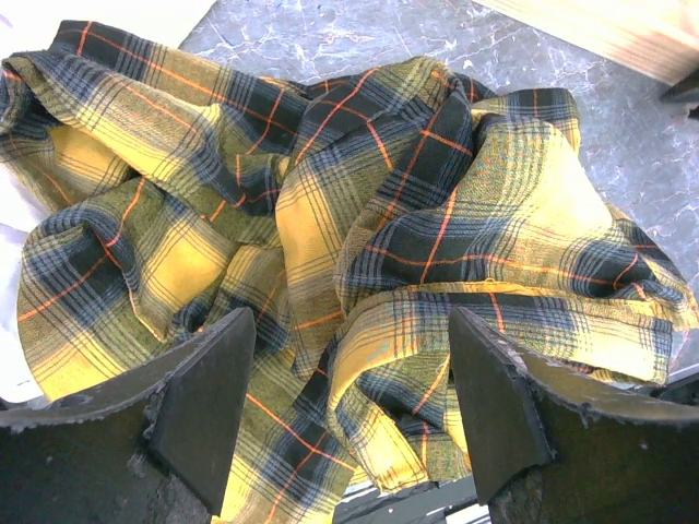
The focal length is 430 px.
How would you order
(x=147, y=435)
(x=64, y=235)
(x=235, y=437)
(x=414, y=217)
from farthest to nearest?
(x=64, y=235), (x=414, y=217), (x=235, y=437), (x=147, y=435)

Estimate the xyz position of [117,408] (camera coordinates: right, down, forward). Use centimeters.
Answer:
(-3.9, 2.4, 6.9)

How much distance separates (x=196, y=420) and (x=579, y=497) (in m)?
0.075

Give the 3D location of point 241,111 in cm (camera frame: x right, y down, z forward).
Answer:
(-8.8, -11.5, 32.7)

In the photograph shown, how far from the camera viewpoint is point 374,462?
22.3 centimetres

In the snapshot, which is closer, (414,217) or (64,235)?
(414,217)

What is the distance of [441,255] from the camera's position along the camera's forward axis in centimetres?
19.8

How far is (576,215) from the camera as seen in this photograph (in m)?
0.205

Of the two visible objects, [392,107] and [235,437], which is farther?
[392,107]

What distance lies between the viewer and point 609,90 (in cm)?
45.4

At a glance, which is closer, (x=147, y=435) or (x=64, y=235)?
(x=147, y=435)

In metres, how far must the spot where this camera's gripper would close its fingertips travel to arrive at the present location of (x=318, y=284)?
0.093

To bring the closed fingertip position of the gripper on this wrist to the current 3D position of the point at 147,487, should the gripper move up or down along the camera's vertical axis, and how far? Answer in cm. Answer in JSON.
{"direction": "down", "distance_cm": 2.0}

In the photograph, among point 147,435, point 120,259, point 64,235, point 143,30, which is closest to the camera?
point 147,435

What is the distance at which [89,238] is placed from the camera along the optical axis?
22.7cm

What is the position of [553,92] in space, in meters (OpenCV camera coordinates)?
(0.169, -0.145, 0.363)

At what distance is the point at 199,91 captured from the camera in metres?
0.312

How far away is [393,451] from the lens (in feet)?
0.754

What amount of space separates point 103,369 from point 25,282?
0.067 m

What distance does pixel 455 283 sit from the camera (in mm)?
207

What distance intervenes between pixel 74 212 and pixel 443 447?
0.761 ft

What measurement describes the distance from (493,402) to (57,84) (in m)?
0.237

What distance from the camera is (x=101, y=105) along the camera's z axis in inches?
8.47

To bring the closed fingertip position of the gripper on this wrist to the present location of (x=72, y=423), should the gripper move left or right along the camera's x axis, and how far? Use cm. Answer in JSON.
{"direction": "left", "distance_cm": 3.5}

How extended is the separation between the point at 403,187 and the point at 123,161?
0.184 meters

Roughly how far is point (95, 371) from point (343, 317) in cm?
14.8

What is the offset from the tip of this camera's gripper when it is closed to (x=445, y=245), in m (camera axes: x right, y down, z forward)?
(0.043, -0.027, 0.045)
